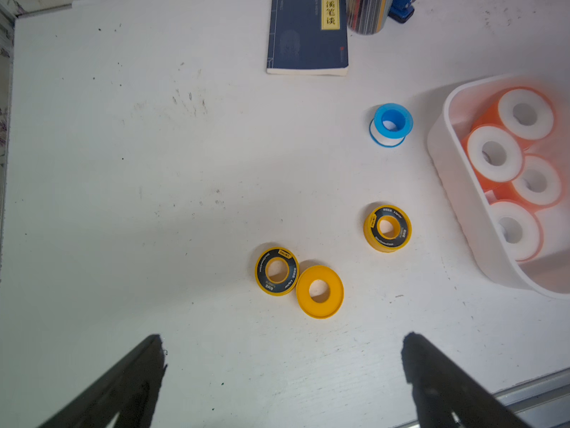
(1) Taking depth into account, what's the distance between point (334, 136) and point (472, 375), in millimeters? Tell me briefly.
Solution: The distance from point (334, 136) to point (472, 375) is 322 mm.
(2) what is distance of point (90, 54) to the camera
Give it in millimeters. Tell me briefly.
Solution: The distance between the lens and point (90, 54) is 408 mm.
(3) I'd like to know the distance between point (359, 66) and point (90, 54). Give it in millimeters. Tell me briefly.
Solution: The real-world distance between point (359, 66) and point (90, 54) is approximately 450 mm.
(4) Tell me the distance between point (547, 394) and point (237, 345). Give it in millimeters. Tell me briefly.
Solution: From point (547, 394) to point (237, 345) it is 353 mm.
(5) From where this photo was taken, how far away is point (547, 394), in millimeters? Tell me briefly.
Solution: From the lens, point (547, 394) is about 263 mm away.
